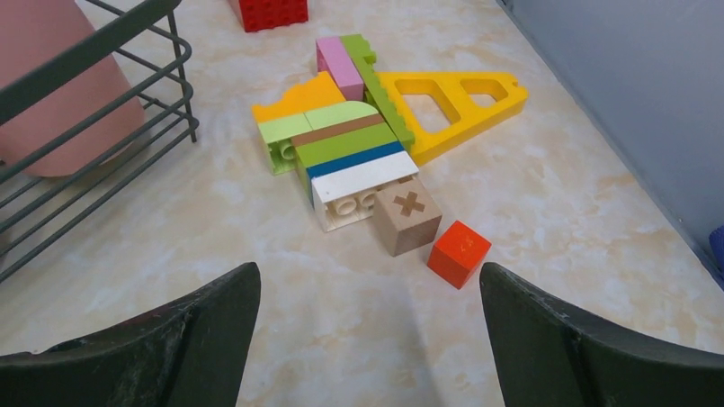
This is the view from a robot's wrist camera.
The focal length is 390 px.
[request] Would lining up on the dish rack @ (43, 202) mean heading right? Reply YES or NO.
[reply] NO.
[request] How far to the left or right of where the gripper is pointing is the pink mug? Reply in plain English.
[reply] Taken left-right from the claw, the pink mug is located 5.9 inches to the left.
[request] How far must the jaws travel forward to reach the level of the dish rack? Reply in plain English.
[reply] The forward offset of the dish rack from the gripper's fingertips along the gripper's axis is 2.0 inches.
